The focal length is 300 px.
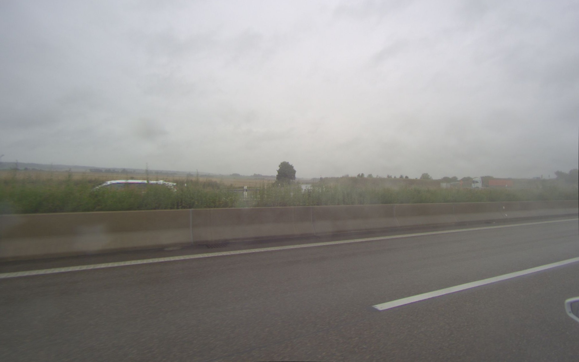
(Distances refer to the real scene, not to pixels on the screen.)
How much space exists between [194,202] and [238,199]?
3.84ft

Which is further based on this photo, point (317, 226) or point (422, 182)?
point (422, 182)

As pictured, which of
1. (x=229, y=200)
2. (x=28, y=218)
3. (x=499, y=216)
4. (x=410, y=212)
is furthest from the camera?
(x=499, y=216)

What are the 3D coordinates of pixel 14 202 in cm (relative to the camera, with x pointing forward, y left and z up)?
(607, 566, -38)

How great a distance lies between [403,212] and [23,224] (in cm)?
1058

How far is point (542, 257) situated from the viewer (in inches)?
240

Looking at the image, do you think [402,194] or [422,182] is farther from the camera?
[422,182]

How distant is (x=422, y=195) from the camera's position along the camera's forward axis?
1192cm

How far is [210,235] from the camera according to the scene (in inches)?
293

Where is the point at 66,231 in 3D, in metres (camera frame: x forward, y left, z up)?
(6.12, 4.64, -0.96)

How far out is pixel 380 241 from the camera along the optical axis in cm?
776

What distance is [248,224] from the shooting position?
8.04m

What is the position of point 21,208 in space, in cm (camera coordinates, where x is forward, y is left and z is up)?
(591, 538, -48)

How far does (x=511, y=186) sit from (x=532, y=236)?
29.9 ft

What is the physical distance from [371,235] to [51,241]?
24.8 feet

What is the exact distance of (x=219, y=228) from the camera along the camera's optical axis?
764 centimetres

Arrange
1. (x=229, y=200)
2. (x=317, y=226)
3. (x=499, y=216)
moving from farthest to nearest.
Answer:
(x=499, y=216), (x=317, y=226), (x=229, y=200)

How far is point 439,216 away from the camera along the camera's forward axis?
1183 centimetres

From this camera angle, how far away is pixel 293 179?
9.72 m

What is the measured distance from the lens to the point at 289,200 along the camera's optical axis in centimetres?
918

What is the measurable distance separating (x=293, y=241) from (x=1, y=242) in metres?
6.22

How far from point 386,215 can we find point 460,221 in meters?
4.14

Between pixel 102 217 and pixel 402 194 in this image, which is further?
pixel 402 194
